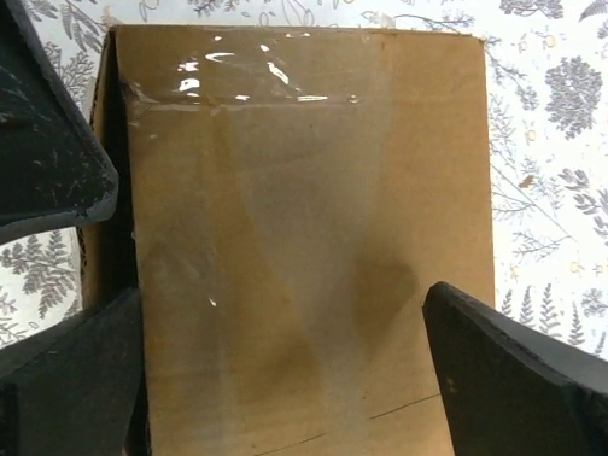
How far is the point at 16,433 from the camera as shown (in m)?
0.08

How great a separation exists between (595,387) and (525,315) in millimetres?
338

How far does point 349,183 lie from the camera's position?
0.15 m

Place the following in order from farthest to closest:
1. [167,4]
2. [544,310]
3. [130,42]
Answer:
[544,310] → [167,4] → [130,42]

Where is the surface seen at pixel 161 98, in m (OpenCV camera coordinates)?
(-0.037, -0.033, 0.134)

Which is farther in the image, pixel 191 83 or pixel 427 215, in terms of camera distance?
pixel 427 215

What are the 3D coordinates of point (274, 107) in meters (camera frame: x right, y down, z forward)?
(-0.008, -0.033, 0.144)

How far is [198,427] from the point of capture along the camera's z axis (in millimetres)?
138

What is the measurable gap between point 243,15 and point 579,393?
11.10 inches

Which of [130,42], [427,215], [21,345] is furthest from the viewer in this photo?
[427,215]

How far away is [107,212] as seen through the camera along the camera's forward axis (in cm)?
12.9

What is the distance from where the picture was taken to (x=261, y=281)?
144 millimetres

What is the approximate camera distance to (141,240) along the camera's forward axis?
0.435ft

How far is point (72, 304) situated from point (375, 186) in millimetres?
193

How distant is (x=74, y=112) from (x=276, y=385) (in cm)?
8.7

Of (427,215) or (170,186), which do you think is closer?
(170,186)

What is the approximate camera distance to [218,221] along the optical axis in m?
0.14

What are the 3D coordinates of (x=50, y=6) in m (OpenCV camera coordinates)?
(-0.131, -0.114, 0.264)

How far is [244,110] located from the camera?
142mm

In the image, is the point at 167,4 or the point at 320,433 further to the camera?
the point at 167,4

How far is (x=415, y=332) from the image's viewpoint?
158 mm

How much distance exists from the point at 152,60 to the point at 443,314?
99mm

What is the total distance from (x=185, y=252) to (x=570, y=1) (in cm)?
38.9
